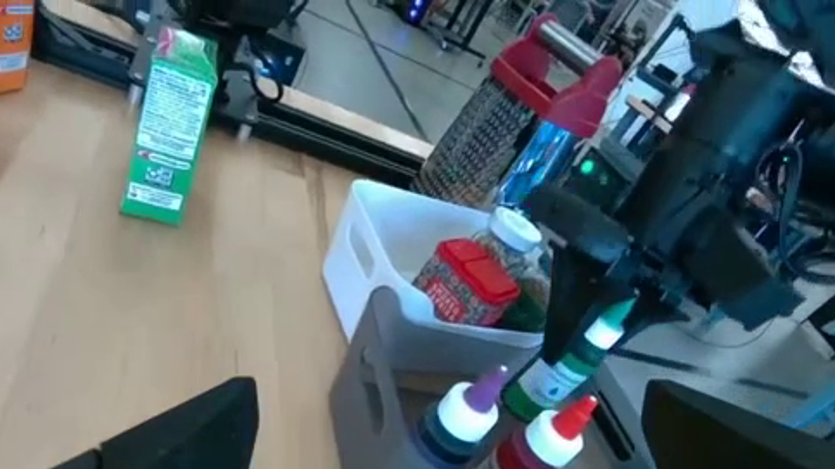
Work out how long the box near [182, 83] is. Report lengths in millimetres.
About 131 mm.
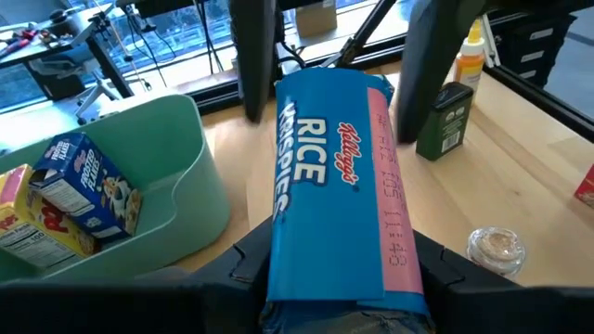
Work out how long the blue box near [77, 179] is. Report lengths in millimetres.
About 131 mm.
